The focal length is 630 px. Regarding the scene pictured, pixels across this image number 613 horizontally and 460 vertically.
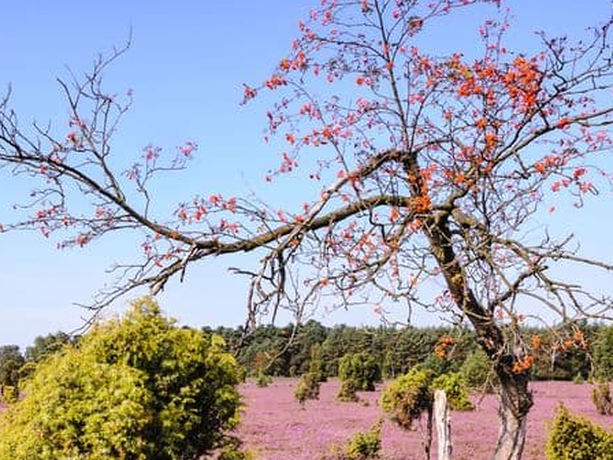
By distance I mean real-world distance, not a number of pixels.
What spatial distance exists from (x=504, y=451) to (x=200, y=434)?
30.5 ft

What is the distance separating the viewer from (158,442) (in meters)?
3.30

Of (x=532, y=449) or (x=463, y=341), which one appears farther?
(x=532, y=449)

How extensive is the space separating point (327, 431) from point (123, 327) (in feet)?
81.2

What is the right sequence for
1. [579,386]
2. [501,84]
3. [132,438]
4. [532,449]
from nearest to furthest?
[132,438]
[501,84]
[532,449]
[579,386]

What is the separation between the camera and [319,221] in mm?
8483

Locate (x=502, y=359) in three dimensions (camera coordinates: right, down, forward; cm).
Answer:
(270, 203, 1030)

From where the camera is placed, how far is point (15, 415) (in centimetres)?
343

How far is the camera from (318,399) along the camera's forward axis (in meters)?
48.7

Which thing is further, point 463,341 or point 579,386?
point 579,386

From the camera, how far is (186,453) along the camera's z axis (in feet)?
11.3

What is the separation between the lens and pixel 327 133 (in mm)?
8964

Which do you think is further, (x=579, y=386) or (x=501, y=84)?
(x=579, y=386)

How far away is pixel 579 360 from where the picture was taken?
879cm

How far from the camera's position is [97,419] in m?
3.12

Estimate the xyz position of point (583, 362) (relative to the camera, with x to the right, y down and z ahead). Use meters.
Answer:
(3.11, 1.71, 8.65)

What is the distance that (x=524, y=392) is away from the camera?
1050cm

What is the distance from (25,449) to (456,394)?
11.0 m

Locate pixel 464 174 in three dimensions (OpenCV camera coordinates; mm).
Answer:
(1654, -511, 8476)

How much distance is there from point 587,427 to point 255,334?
5.57 meters

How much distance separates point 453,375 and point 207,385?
11.6 m

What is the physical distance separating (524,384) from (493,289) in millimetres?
2994

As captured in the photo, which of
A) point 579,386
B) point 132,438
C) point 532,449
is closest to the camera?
point 132,438
